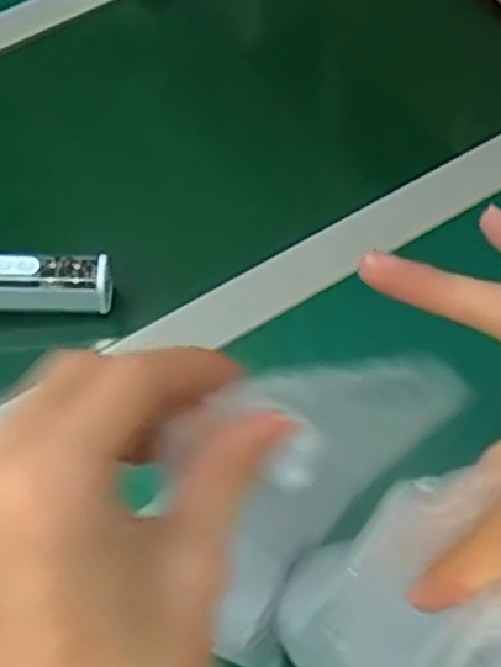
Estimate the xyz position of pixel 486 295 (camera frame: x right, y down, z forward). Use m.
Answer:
(0.070, -0.011, 0.247)

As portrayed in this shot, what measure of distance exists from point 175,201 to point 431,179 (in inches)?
10.81

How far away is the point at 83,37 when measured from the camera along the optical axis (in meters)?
0.716

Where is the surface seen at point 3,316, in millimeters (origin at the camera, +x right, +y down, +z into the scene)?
(-169, -12, 553)

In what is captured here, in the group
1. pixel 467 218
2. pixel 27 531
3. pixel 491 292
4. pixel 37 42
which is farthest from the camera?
pixel 37 42

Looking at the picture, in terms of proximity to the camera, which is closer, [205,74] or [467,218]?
[467,218]

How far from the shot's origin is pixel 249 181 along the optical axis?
77.0 centimetres

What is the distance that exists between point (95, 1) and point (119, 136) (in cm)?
11.9

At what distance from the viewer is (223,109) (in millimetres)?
742

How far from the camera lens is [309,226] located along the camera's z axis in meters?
0.777

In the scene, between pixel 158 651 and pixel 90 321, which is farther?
pixel 90 321

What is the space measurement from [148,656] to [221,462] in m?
0.056

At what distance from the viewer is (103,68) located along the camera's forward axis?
2.402ft

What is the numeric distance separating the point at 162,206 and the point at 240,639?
51.9cm

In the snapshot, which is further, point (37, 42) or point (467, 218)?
point (37, 42)

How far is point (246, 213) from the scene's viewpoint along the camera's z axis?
78.5 centimetres

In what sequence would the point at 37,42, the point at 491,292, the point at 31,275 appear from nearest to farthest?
the point at 491,292 → the point at 31,275 → the point at 37,42

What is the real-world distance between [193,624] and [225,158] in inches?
23.79

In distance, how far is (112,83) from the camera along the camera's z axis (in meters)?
0.739

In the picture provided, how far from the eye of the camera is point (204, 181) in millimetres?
779

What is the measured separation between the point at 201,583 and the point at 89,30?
0.610 m

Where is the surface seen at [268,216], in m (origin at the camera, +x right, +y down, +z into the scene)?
(0.017, -0.111, 0.783)

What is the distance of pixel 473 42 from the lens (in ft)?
2.336
